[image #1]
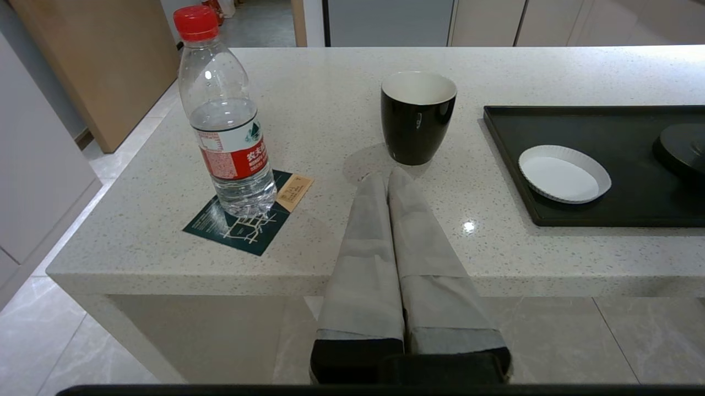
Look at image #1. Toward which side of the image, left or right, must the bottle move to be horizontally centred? Right.
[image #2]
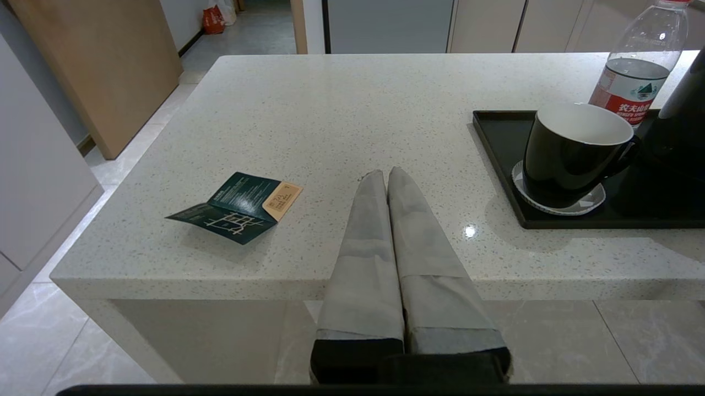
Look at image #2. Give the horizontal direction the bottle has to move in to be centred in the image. Left.
